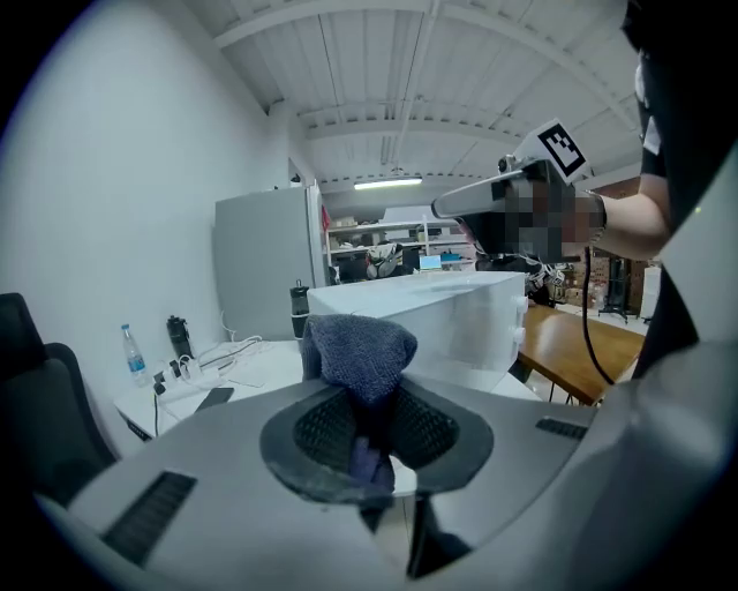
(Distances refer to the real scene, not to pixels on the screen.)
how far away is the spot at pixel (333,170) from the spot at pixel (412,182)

It's about 1.452 metres.

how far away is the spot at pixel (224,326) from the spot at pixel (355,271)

It's about 2.563 metres.

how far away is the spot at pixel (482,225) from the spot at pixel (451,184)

It's about 4.167 metres.

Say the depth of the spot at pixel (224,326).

Looks like 0.780 metres.

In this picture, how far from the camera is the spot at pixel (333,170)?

Its depth is about 2.828 metres.

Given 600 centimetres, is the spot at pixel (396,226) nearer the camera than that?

Yes

